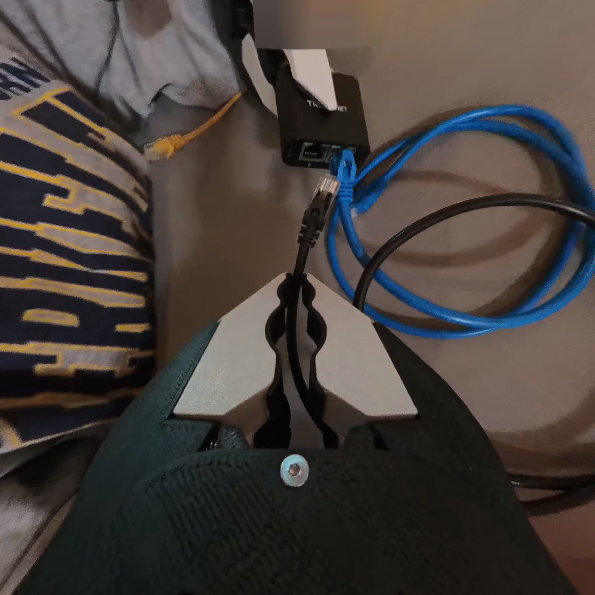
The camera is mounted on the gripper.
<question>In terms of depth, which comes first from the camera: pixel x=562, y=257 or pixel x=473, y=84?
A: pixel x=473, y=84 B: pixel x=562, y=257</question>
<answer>B: pixel x=562, y=257</answer>
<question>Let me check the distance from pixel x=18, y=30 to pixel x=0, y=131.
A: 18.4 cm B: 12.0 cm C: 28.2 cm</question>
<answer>B: 12.0 cm</answer>
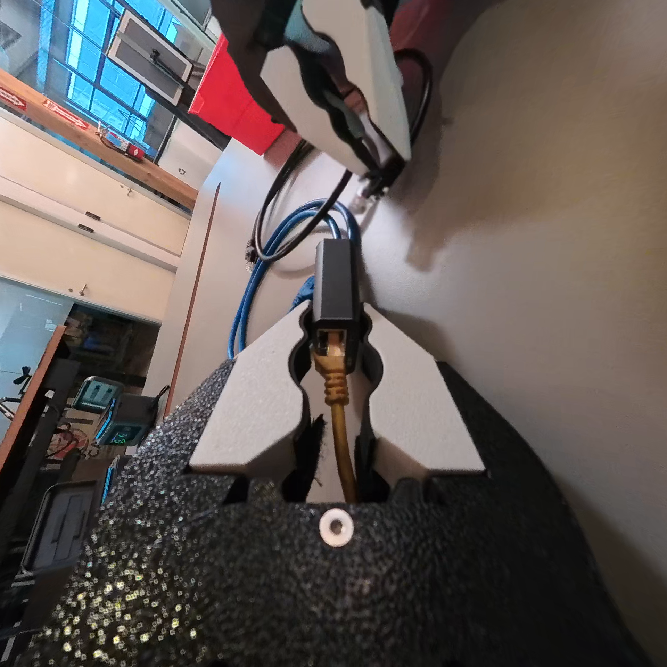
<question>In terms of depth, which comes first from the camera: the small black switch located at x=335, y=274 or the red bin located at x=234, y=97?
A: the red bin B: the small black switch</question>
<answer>B: the small black switch</answer>
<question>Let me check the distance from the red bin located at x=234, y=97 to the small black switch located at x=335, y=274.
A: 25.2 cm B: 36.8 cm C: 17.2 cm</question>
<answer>B: 36.8 cm</answer>
